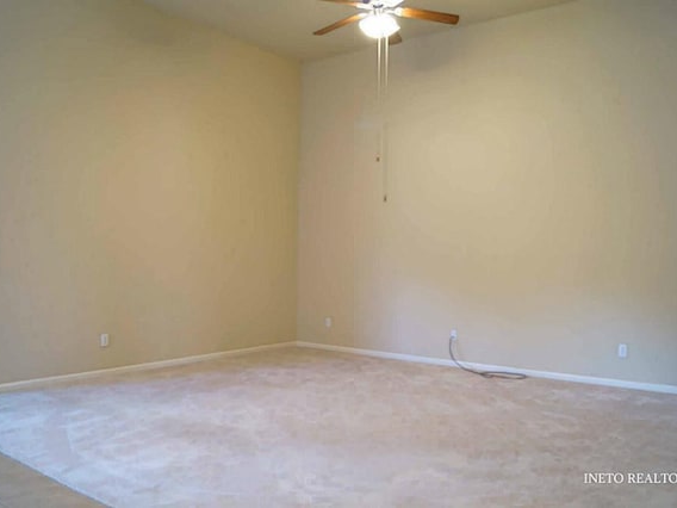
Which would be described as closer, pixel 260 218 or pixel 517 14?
pixel 517 14

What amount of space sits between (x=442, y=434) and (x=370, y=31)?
2976 mm

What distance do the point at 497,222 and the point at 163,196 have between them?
3322mm

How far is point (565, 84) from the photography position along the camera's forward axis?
16.8 ft

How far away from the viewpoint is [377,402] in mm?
4173

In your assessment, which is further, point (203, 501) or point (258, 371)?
point (258, 371)

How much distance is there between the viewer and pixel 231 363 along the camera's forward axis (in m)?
5.70

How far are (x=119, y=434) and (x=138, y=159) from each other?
9.29ft

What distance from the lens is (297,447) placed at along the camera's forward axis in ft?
10.3

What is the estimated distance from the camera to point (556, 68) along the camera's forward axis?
16.9 ft

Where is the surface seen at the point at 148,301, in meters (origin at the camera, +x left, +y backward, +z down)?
(1.83, -5.36, 0.45)

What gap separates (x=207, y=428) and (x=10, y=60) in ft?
10.8

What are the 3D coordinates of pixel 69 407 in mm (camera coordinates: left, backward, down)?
(1886, -3930, 1076)

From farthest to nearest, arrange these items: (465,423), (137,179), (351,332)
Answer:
(351,332) > (137,179) > (465,423)

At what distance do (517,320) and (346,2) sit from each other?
129 inches

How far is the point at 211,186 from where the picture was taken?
595cm

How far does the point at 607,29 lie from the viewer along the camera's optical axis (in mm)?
4887

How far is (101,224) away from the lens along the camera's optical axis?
4.99 meters

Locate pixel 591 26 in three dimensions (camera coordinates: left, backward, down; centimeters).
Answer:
(-231, -496, -207)

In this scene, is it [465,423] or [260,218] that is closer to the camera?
[465,423]

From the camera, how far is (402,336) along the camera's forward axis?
6.05m

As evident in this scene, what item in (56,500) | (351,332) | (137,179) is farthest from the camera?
(351,332)

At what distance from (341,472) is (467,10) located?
4404 mm
